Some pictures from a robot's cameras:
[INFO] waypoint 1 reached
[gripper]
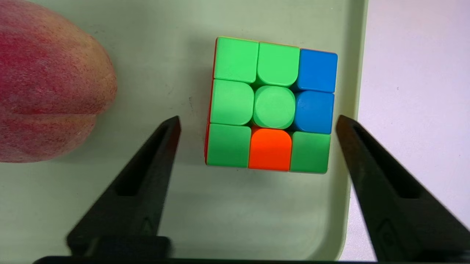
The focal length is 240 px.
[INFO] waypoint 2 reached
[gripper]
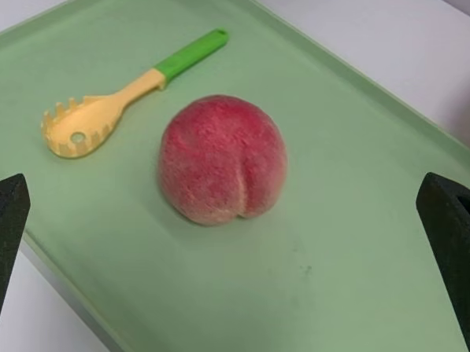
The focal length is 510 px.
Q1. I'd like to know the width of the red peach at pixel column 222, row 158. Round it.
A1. Close to 7 cm.

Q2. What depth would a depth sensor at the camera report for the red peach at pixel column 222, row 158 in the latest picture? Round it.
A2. Roughly 26 cm from the viewpoint.

